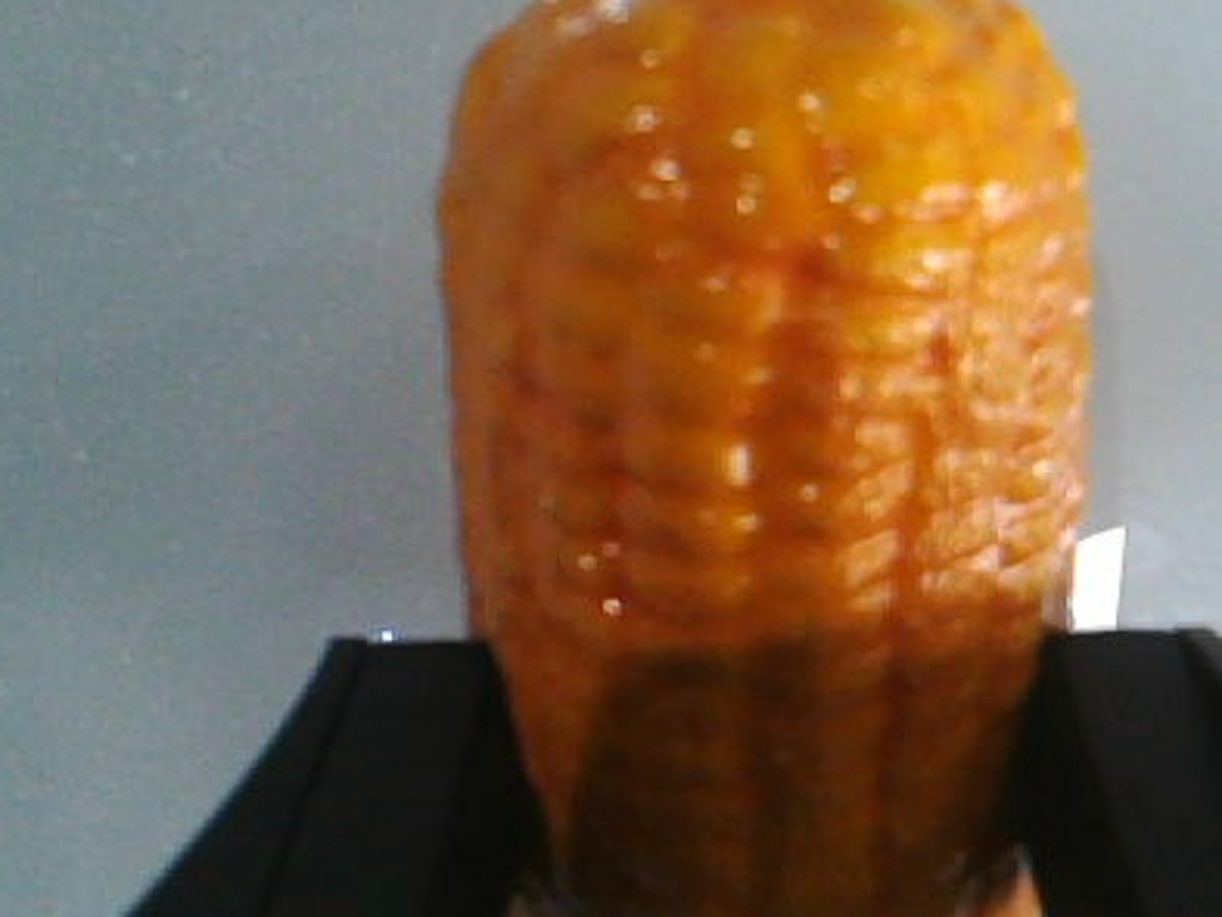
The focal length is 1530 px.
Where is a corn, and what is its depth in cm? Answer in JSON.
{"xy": [766, 203], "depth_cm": 8.7}
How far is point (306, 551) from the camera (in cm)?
13.0
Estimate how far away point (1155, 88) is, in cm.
12.5
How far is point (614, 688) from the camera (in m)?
0.096
